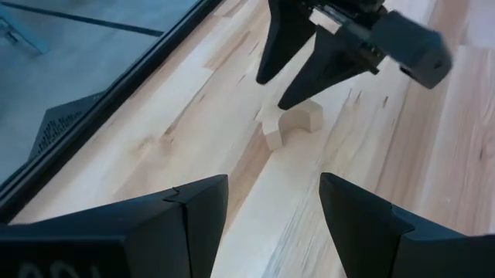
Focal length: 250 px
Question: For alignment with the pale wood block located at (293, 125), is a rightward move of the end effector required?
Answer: yes

